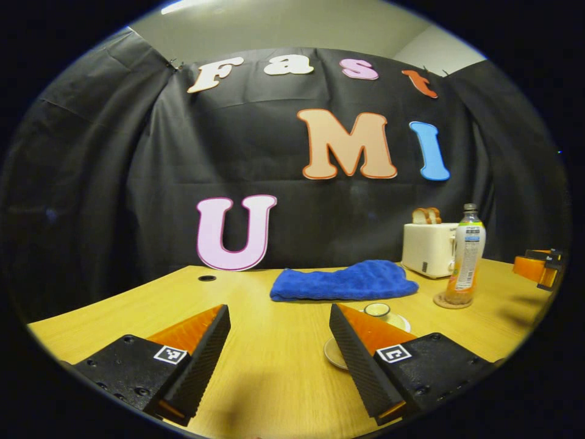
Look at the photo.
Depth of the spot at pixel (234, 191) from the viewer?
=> about 28.2in
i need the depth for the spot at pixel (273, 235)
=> about 28.7in
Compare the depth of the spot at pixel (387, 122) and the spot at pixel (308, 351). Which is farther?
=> the spot at pixel (387, 122)
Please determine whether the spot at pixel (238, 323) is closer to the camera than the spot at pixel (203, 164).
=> yes
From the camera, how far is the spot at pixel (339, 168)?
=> about 28.0in
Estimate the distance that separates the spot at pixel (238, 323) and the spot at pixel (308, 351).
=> about 5.3in
